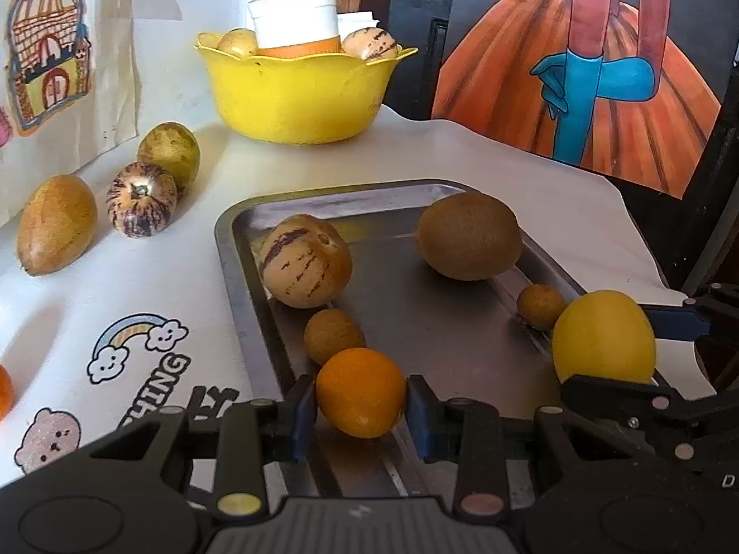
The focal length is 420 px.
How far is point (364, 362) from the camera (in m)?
0.144
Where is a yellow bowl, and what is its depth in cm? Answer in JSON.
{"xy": [324, 97], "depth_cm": 32.6}
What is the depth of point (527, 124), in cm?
67.7
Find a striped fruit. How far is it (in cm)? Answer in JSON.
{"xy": [305, 266], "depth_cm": 19.5}
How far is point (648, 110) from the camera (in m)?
0.602
